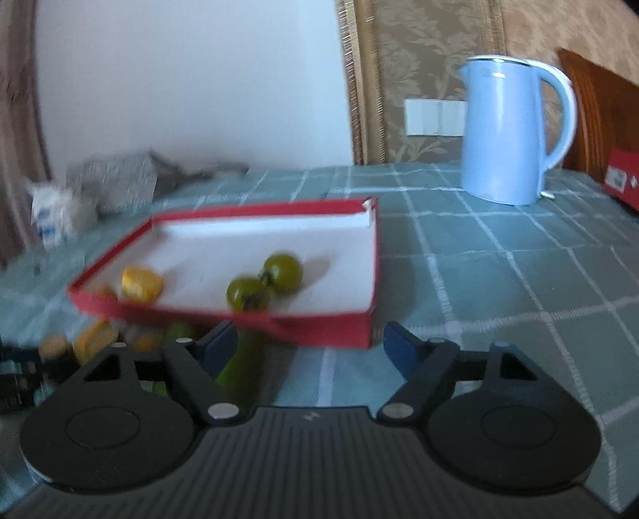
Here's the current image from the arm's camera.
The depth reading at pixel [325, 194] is 48 cm.
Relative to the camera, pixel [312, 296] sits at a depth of 25 cm.
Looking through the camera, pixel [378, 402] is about 16 cm away.
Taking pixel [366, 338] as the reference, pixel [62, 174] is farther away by 70 cm.
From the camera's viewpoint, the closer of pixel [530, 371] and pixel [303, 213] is pixel [530, 371].
